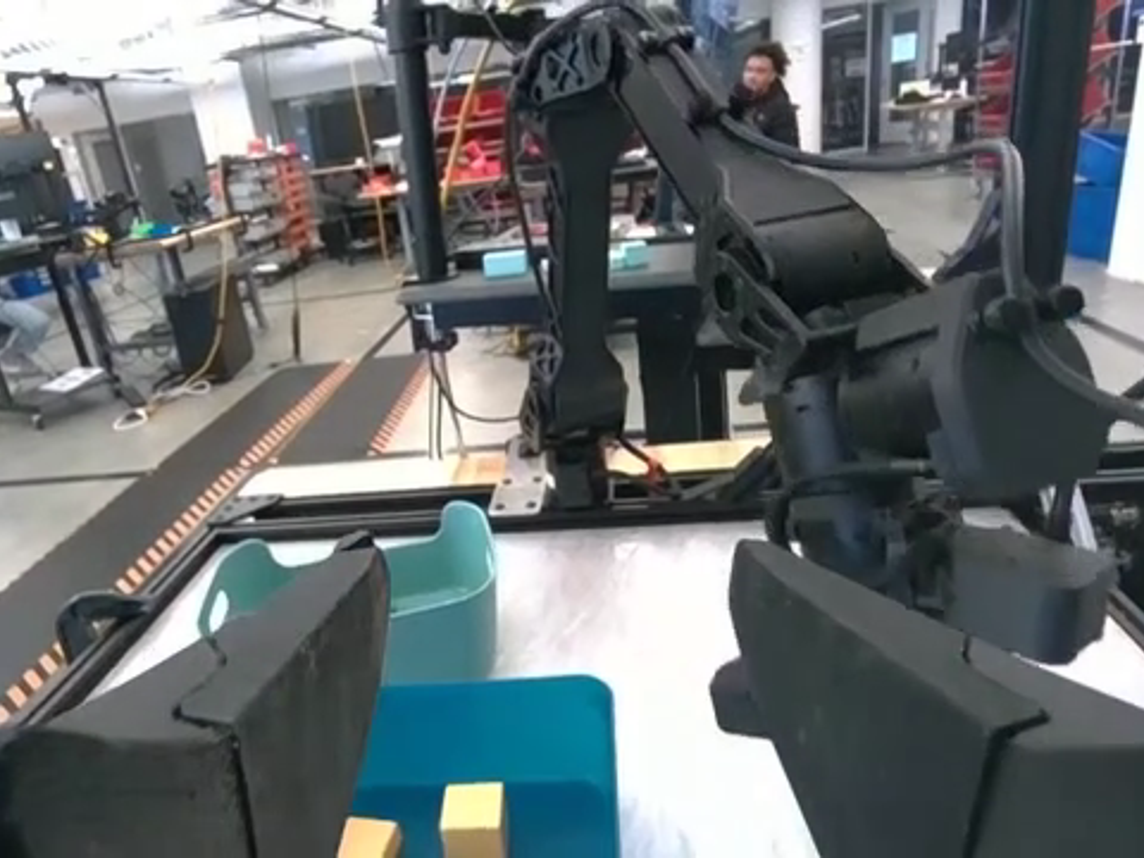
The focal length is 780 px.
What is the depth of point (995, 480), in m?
0.252
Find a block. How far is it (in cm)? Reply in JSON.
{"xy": [473, 818], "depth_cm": 39.4}
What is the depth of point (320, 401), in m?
3.859
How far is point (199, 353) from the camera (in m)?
4.423
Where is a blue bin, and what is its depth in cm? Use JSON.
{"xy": [515, 735], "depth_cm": 44.6}
